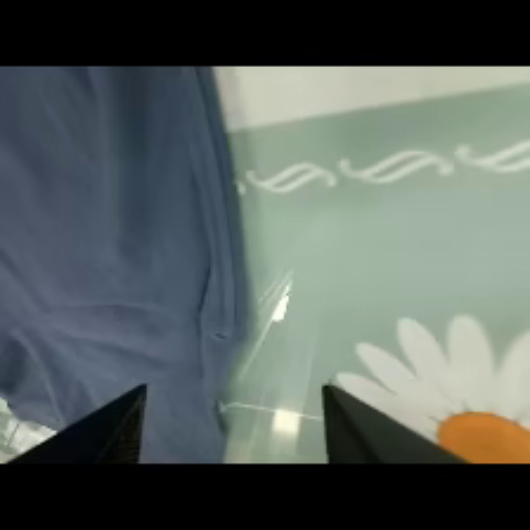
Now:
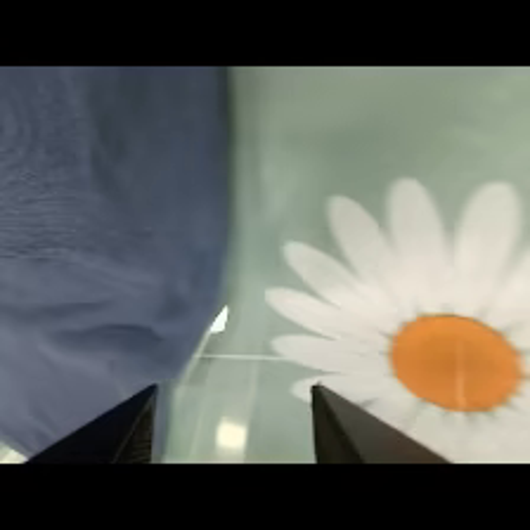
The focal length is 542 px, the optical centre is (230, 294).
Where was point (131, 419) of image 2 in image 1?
on the gripper
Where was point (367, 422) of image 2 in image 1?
on the gripper
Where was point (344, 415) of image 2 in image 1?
on the gripper
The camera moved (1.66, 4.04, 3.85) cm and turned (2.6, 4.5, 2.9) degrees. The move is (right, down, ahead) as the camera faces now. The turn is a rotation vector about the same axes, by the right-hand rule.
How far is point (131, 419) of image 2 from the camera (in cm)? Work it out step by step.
In image 1: it moves with the camera, so can't triangulate
Depth by eye ≈ 16.0 cm
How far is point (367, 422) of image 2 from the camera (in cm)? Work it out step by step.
In image 1: it moves with the camera, so can't triangulate
Depth by eye ≈ 15.8 cm
